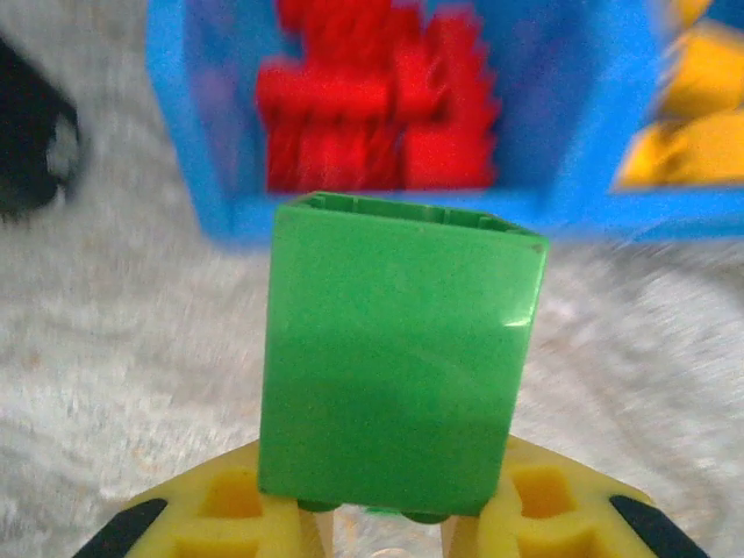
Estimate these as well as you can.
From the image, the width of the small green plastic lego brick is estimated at 3.4 cm.
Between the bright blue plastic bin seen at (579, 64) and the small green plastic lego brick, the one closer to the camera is the small green plastic lego brick.
